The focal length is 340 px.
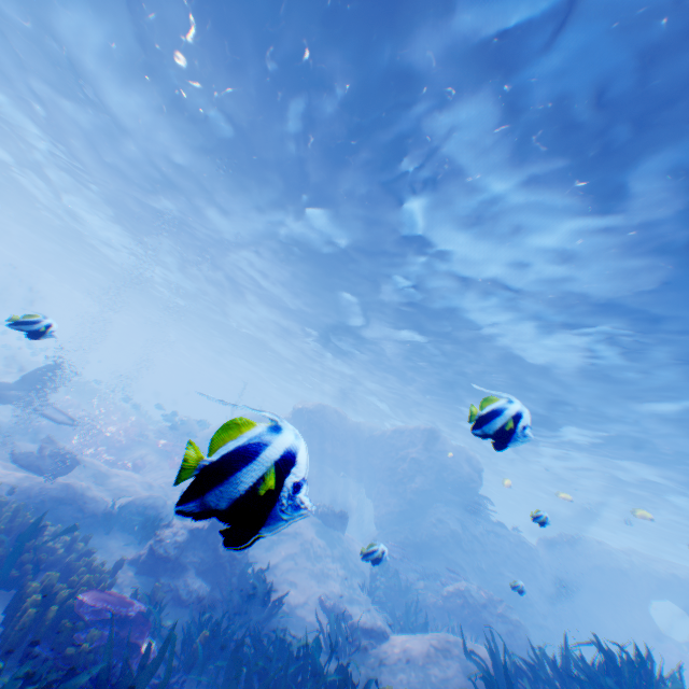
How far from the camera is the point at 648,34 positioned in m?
6.18

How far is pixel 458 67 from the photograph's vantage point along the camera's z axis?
7.76 m

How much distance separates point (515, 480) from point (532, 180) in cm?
3828

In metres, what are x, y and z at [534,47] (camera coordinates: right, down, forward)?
(3.84, -5.99, 6.95)

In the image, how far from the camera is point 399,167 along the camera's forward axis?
34.7ft

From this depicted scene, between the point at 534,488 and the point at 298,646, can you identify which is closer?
the point at 298,646

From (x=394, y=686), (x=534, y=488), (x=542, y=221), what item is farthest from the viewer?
(x=534, y=488)

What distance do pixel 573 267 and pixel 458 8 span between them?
785 centimetres

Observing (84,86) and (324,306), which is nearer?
(84,86)

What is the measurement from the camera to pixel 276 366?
3909 cm

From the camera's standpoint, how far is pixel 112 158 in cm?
1664

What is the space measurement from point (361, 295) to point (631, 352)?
11626 millimetres

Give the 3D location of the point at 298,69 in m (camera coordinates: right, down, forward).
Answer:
(-1.23, -7.40, 9.27)

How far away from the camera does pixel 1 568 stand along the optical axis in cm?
582

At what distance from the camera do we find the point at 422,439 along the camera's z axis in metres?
23.1

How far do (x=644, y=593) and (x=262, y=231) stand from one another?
32.2m

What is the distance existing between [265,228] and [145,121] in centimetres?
591

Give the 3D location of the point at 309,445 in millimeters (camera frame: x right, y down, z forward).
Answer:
(-2503, 7200, 24641)

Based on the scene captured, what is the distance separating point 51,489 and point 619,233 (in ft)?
54.2

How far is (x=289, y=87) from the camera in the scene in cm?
983

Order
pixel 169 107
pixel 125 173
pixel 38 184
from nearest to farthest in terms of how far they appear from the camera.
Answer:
pixel 169 107
pixel 125 173
pixel 38 184

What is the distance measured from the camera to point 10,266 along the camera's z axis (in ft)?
180

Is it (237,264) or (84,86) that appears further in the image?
(237,264)
